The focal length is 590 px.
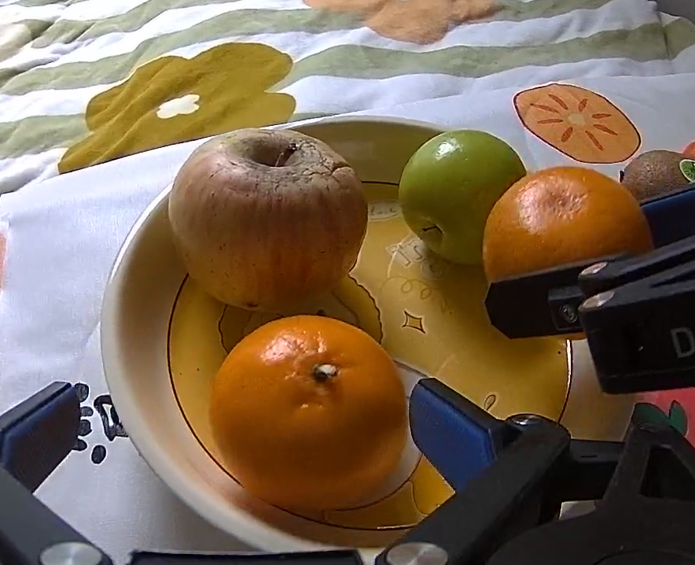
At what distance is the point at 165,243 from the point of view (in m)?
0.227

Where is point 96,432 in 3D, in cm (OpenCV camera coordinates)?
(-9.3, 5.8, 20.2)

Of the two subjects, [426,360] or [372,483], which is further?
[426,360]

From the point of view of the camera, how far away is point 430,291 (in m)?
0.247

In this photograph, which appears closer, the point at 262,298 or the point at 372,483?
the point at 372,483

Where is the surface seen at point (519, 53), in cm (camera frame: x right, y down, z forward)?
(24.7, -30.8, 74.4)

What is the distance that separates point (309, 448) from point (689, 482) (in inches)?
3.93

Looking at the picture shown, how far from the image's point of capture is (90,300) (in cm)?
24.0

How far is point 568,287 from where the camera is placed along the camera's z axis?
5.86 inches

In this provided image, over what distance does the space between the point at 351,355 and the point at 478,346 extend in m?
0.084

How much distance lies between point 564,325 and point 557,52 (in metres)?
0.731

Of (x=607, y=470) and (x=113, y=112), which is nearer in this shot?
(x=607, y=470)

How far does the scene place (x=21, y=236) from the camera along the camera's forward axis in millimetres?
263

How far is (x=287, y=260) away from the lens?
7.72 inches

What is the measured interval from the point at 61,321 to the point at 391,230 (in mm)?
152

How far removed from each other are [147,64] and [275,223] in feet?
1.990

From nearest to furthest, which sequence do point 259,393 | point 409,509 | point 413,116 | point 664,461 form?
point 664,461, point 259,393, point 409,509, point 413,116

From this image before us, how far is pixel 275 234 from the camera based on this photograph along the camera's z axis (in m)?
0.191

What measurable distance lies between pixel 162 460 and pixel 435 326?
0.121 meters

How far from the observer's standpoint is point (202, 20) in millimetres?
745

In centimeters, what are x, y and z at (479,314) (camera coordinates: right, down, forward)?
(5.6, 1.3, 24.1)

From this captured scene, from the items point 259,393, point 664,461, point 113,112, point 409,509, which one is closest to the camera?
point 664,461

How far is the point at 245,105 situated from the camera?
2.031 ft
